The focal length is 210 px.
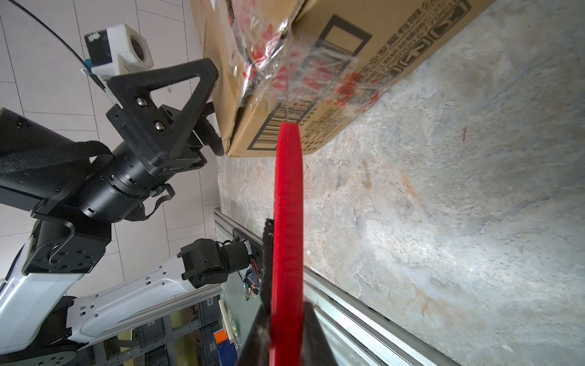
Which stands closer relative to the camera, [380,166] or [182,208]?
[380,166]

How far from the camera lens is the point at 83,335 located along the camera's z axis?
1.115 feet

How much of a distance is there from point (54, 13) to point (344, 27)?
767 mm

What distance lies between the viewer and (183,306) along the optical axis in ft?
2.37

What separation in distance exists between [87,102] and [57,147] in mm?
525

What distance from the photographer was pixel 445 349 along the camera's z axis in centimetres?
18.0

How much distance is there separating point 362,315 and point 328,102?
0.756 feet

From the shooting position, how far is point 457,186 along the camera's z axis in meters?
0.16

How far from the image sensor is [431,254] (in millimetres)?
181

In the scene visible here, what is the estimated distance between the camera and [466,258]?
160 millimetres

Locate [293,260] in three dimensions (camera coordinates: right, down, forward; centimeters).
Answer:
(0.4, 2.1, 7.4)

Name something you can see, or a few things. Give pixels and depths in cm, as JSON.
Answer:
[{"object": "red cutter", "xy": [287, 206], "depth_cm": 7.9}, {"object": "express box", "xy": [348, 63], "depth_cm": 13.6}]

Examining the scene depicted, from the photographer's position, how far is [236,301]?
661 mm

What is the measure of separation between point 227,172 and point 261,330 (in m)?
0.56

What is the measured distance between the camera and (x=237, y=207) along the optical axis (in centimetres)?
56.6

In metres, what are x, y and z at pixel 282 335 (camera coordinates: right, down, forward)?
(0.000, 0.043, 0.070)

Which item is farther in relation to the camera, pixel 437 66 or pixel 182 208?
pixel 182 208

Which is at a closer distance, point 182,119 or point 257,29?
point 257,29
